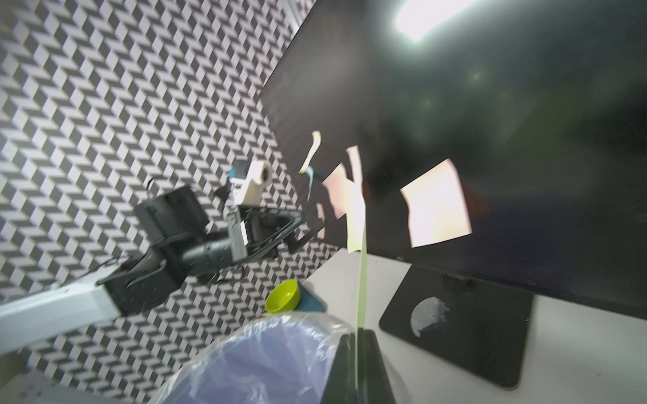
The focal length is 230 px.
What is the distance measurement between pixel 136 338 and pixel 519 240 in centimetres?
85.5

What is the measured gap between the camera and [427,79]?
0.212 m

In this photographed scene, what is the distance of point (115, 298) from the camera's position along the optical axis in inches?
11.78

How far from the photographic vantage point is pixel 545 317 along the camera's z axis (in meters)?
0.355

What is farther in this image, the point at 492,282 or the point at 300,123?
the point at 300,123

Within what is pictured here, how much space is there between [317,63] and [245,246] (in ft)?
0.822

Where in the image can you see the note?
(362, 279)

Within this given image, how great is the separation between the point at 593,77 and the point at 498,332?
1.177 ft

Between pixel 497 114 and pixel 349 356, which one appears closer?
pixel 349 356

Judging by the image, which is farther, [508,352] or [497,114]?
[508,352]

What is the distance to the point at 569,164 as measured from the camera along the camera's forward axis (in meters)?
0.161

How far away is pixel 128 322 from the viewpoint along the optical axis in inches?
23.35

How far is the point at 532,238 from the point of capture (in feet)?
0.648

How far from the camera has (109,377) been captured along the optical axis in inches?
23.19

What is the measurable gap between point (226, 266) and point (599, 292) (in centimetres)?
38.7

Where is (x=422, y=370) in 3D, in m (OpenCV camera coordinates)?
(0.150, 0.252, 0.375)

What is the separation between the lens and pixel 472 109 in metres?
0.194

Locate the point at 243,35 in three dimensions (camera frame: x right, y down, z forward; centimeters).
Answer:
(-24.0, -43.2, 60.6)
